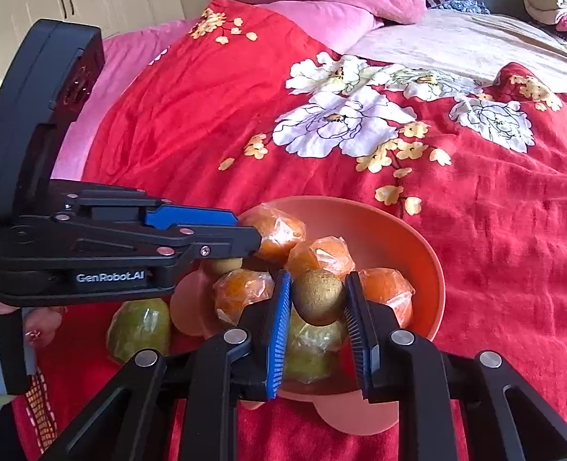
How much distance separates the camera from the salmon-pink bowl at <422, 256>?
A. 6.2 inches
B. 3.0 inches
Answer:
A
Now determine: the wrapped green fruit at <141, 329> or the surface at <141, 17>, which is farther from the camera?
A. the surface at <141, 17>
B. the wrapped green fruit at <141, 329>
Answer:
A
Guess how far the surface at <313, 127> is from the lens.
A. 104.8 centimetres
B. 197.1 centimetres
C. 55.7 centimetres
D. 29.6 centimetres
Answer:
D
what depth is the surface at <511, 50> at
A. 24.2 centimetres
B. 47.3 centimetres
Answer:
B
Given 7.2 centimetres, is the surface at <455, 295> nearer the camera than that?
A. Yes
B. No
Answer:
B
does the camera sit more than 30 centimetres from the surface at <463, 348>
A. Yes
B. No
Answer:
B
